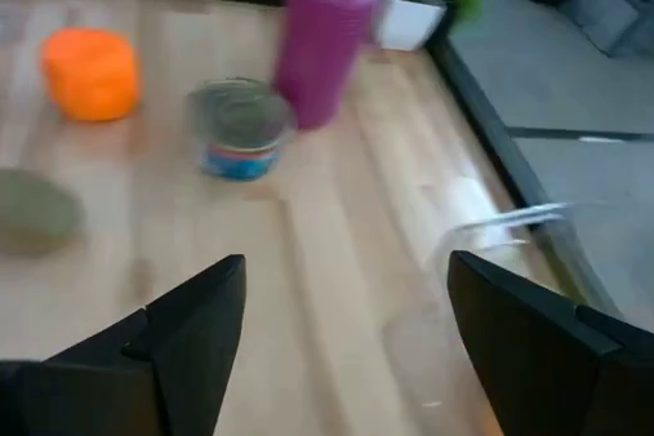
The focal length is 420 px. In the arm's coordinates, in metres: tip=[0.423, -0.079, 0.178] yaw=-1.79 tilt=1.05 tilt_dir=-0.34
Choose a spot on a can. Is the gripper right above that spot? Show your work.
Can: pixel (239, 133)
Where the gripper would land: (273, 426)
Error right in the image ≈ -0.045 m
Error up in the image ≈ 0.195 m
Image right, in the arm's axes = (cos(yaw), sin(yaw)) = (cos(-1.79), sin(-1.79)) = (-0.217, -0.976)
Image up, in the arm's axes = (-sin(yaw), cos(yaw)) = (0.976, -0.217)
Move = error right * image right + error up * image up = -0.045 * (-0.217, -0.976) + 0.195 * (0.976, -0.217) = (0.200, 0.002) m
Goal = tip + move = (0.423, -0.079) + (0.200, 0.002) = (0.623, -0.077) m
Length of the move = sqrt(0.200^2 + 0.002^2) = 0.200 m
Lined up (within 0.02 m)? 0.200 >= 0.02, so no
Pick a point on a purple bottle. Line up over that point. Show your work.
Purple bottle: pixel (321, 40)
Where the gripper would land: (273, 426)
Error right in the image ≈ 0.009 m
Error up in the image ≈ 0.251 m
Image right, in the arm's axes = (cos(yaw), sin(yaw)) = (cos(-1.79), sin(-1.79)) = (-0.217, -0.976)
Image up, in the arm's axes = (-sin(yaw), cos(yaw)) = (0.976, -0.217)
Move = error right * image right + error up * image up = 0.009 * (-0.217, -0.976) + 0.251 * (0.976, -0.217) = (0.243, -0.063) m
Goal = tip + move = (0.423, -0.079) + (0.243, -0.063) = (0.666, -0.142) m
Length of the move = sqrt(0.243^2 + (-0.063)^2) = 0.251 m
Lined up already (within 0.02 m)? 0.251 >= 0.02, so no
